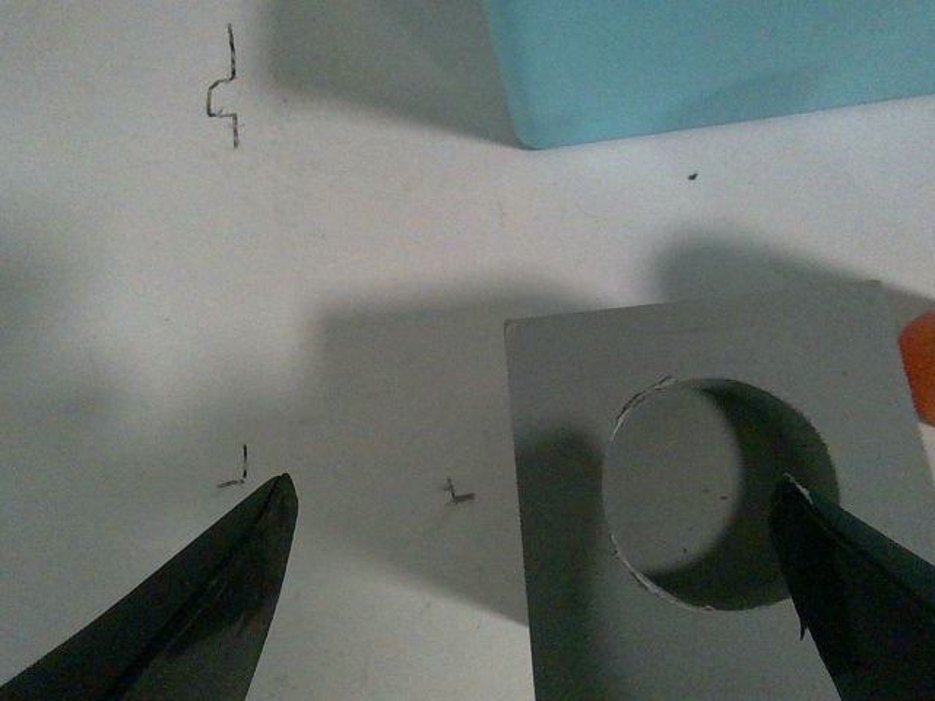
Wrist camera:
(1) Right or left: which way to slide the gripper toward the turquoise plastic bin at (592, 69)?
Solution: Right
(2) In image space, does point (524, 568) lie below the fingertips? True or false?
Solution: True
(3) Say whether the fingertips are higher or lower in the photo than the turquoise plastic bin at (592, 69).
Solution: Lower
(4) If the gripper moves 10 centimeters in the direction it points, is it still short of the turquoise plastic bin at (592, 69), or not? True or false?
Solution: True
